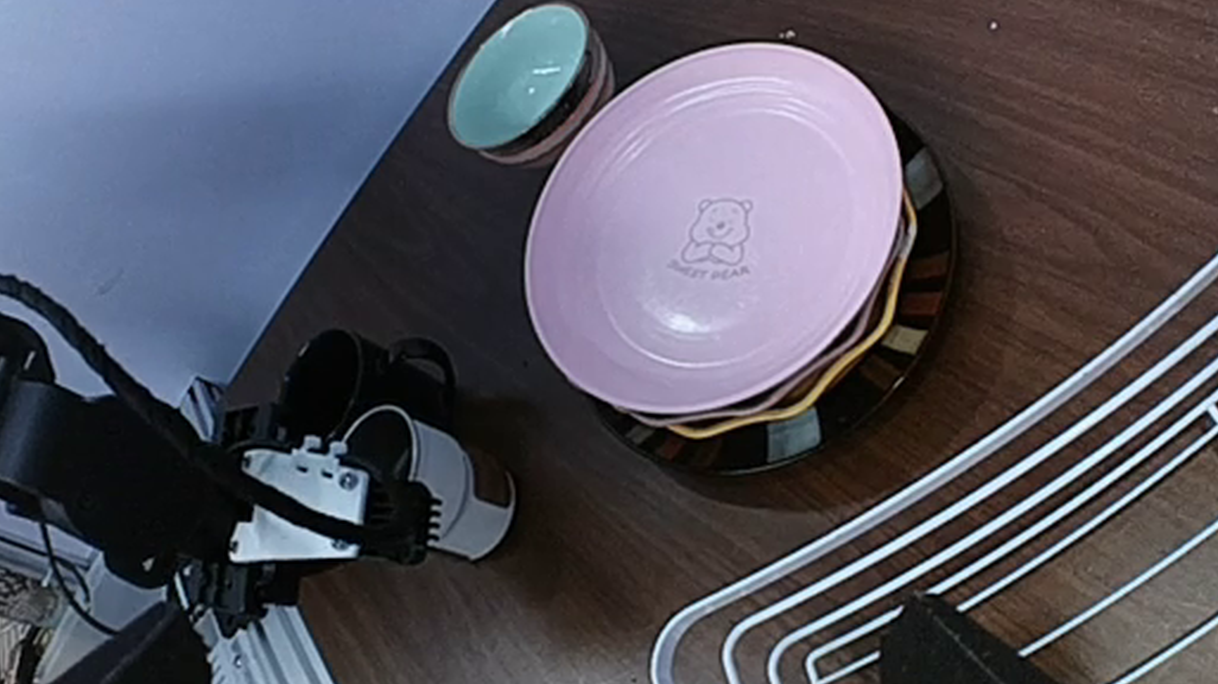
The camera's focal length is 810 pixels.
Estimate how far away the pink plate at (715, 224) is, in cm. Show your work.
Actual span ≈ 19.7 cm
Opposite edges: (568, 375), (861, 81)
Span in pixels = √((861 − 568)² + (375 − 81)²) = 415 px
Depth = focal length × actual span / span in pixels = 810 × 19.7 / 415 = 38.5 cm
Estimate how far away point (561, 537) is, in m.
0.424
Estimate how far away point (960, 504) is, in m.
0.296
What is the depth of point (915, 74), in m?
0.418
